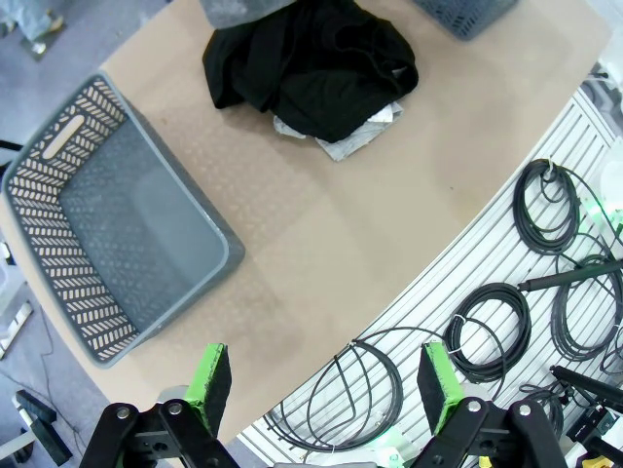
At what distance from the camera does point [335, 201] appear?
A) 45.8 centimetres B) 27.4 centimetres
A)
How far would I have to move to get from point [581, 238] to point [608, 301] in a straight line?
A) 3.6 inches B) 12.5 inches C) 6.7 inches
C)
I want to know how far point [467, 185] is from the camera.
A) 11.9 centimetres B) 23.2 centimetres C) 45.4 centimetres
C)
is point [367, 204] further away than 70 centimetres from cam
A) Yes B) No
B)
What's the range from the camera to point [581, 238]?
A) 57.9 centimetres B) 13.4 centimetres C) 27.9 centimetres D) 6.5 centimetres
A)
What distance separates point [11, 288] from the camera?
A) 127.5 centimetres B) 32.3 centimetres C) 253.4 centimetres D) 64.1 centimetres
A)
